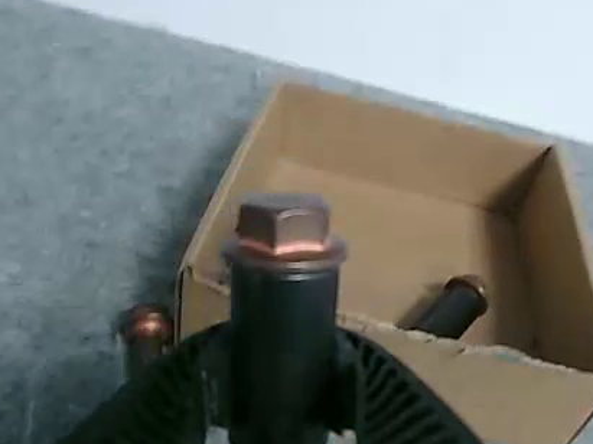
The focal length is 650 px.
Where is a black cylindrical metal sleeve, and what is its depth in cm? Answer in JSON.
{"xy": [282, 310], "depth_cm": 10.9}
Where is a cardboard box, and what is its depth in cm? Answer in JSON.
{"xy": [433, 198], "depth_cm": 37.0}
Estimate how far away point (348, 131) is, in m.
0.352
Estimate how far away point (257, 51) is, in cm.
47.5
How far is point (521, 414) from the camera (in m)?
0.236
